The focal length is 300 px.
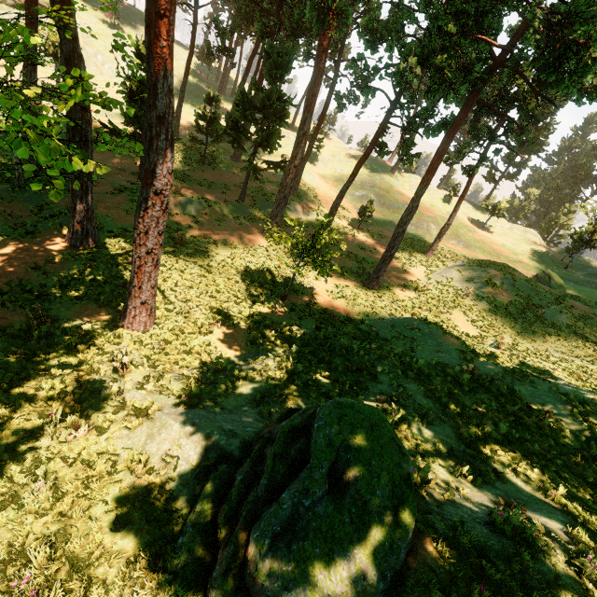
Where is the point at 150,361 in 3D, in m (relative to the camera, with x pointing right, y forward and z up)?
(-5.03, 10.15, -2.14)

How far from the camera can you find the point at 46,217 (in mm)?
15344

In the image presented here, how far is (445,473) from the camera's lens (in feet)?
24.1

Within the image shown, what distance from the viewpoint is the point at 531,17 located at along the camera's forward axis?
12914 mm

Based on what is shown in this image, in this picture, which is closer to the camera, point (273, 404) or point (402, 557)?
point (402, 557)

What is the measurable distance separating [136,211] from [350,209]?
3133 centimetres

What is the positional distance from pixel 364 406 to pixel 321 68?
1953 cm

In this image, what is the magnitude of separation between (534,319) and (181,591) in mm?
26682

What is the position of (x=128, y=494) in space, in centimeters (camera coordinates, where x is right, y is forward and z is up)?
(-320, 561, -369)

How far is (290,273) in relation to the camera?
20.2 metres

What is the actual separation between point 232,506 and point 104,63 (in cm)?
6471

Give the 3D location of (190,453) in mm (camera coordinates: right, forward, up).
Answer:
(-2284, 6328, -3293)

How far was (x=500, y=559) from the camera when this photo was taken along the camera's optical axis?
4934mm

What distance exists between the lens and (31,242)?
1389 centimetres

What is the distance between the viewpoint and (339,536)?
14.5 ft

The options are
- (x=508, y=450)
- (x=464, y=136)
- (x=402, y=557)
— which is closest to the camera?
(x=402, y=557)

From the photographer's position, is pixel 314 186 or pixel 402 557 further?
pixel 314 186

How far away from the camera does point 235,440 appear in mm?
6246

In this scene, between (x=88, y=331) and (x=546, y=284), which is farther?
(x=546, y=284)

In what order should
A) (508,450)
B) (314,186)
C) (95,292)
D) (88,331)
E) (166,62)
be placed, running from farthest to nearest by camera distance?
(314,186) → (95,292) → (88,331) → (508,450) → (166,62)

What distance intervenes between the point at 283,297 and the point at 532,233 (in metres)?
53.7

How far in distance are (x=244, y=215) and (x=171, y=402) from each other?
19.4m

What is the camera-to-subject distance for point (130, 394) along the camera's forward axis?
315 inches
